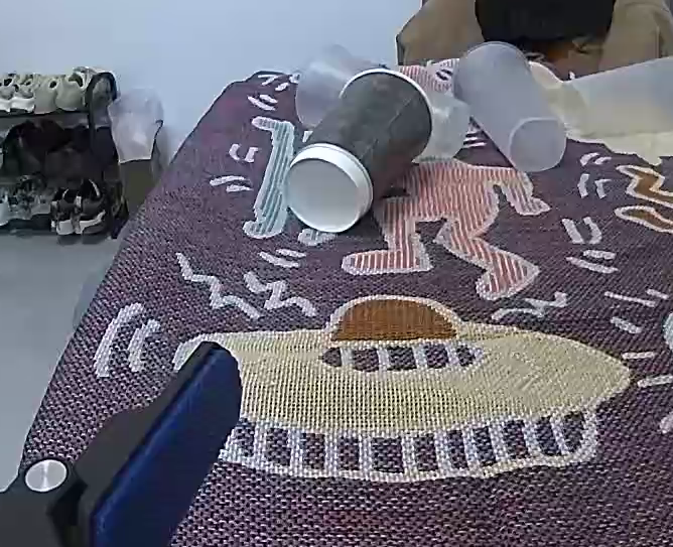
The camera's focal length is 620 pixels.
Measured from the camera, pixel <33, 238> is 202.3cm away.
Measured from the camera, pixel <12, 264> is 189.5cm away.
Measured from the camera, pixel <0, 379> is 143.8cm away.
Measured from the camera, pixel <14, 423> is 131.6cm away.
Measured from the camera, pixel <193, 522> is 24.2cm away.
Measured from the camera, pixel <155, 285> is 36.4cm away.
